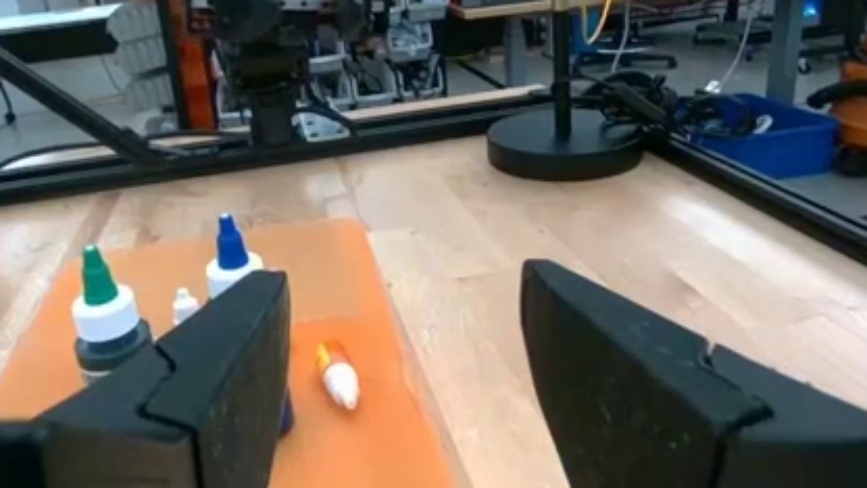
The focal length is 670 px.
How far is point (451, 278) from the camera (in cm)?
48.0
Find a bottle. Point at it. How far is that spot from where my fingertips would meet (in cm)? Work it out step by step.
Where the fingertips would meet: pixel (408, 282), depth ~ 10.9 cm
Bottle: pixel (111, 326), depth ~ 31.8 cm
Forward = object depth - fingertip depth = 31.8 - 10.9 = 20.9 cm
Right of the fingertips ~ -12.1 cm
Down from the fingertips ~ 5.7 cm
Total distance = sqrt(forward**2 + right**2 + down**2) = sqrt(20.9**2 + (-12.1)**2 + 5.7**2) = 24.8 cm
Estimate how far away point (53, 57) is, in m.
4.730
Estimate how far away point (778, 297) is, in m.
0.412
